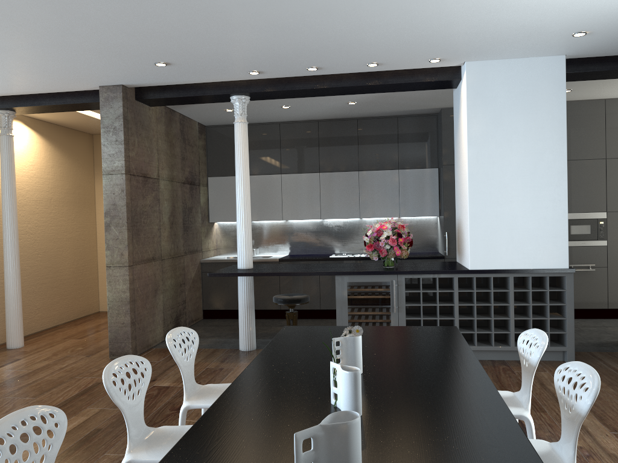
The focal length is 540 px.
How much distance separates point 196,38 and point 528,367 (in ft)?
11.4

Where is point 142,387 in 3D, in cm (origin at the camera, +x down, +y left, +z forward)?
(78, 83, 268)

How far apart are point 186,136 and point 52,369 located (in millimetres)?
3612

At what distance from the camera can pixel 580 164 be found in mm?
7276

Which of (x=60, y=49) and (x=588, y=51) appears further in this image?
(x=588, y=51)

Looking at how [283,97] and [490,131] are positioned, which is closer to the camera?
[490,131]

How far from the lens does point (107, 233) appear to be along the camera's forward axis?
5.86 metres

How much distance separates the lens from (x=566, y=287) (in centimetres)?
525

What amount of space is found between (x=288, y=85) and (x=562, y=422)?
4.44 m

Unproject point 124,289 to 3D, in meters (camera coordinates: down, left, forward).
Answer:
(0.63, 2.02, 5.85)

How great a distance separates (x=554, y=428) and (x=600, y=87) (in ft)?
15.1

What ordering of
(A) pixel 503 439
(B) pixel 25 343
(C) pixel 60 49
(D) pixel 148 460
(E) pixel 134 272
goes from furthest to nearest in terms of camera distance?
(B) pixel 25 343 → (E) pixel 134 272 → (C) pixel 60 49 → (D) pixel 148 460 → (A) pixel 503 439

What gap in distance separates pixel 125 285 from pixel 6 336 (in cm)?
196

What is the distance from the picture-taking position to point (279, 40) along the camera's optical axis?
14.8ft

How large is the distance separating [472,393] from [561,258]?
11.3ft

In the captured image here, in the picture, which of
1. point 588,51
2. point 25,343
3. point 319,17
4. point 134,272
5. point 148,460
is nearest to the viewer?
point 148,460

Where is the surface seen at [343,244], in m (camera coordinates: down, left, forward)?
(0.21, -0.55, 8.56)

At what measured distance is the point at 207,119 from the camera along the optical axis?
7.89m

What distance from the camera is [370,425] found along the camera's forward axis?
1.96m

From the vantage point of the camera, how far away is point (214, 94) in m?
5.95

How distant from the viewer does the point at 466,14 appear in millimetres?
4031

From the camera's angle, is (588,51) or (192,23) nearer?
(192,23)

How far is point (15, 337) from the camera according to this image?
6.53 m
